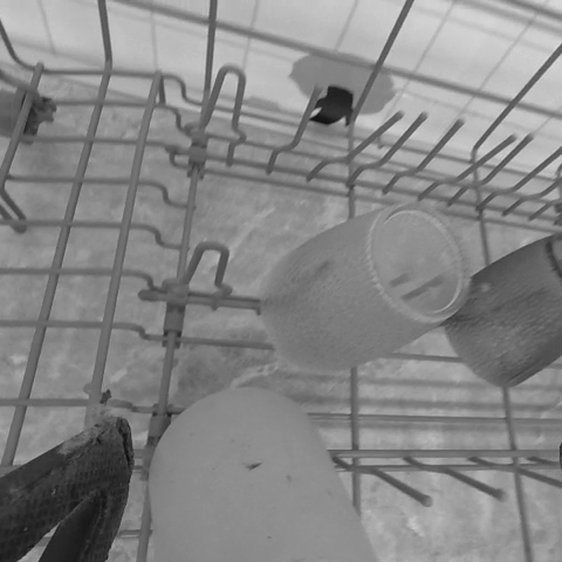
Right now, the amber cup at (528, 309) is 18.0 cm from the gripper tips.
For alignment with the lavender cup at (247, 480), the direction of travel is left.
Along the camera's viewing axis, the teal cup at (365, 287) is 18.7 cm out.
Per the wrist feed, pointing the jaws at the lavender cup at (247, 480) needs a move down.
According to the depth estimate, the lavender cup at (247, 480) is 15.3 cm from the camera.
